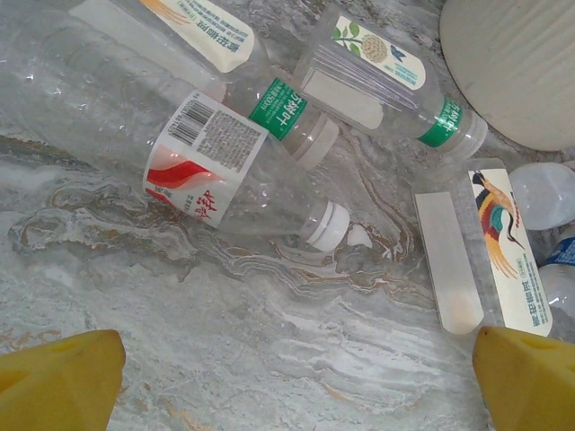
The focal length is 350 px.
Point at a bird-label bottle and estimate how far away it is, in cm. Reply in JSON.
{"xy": [486, 280], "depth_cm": 23.2}
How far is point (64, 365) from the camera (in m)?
0.07
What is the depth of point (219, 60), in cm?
21.5
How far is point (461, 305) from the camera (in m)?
0.26
